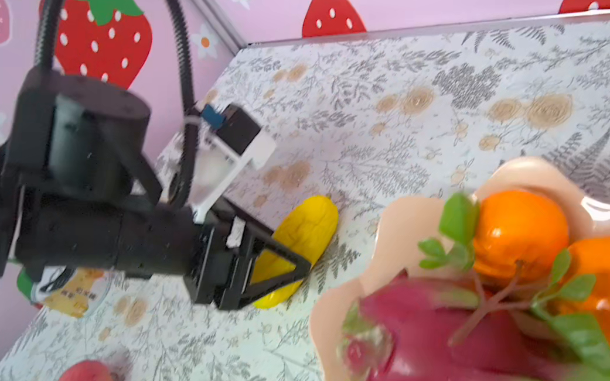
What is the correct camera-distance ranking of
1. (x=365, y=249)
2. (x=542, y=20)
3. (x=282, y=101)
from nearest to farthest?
(x=365, y=249)
(x=542, y=20)
(x=282, y=101)

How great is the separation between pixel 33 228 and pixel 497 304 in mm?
274

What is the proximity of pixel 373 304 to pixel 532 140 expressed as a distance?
227 mm

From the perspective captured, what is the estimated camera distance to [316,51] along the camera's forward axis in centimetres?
66.3

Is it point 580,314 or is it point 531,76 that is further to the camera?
point 531,76

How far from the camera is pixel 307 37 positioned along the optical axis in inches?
29.62

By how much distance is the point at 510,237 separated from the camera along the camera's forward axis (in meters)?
0.222

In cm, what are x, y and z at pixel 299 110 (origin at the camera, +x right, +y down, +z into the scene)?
(-0.4, -10.7, 59.0)

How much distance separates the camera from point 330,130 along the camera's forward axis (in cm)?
52.0

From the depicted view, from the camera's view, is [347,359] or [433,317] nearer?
[433,317]

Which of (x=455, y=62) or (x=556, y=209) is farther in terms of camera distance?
(x=455, y=62)

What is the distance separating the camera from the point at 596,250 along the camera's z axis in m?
0.191

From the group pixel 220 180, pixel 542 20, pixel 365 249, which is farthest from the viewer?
pixel 542 20

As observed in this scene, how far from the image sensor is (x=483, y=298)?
7.90 inches

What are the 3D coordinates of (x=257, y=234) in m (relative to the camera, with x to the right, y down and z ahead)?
(-0.035, 0.034, 0.315)

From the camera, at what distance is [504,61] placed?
16.29 inches

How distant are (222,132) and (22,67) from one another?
1.787 ft

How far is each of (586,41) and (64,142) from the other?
1.454ft

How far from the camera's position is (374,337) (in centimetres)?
21.2

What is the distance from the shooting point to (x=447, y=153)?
38.6 centimetres

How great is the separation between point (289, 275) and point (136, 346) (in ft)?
0.880

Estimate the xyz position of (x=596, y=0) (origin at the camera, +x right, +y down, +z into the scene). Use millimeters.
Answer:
(306, -186, 391)

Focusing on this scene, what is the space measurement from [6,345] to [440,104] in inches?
31.40
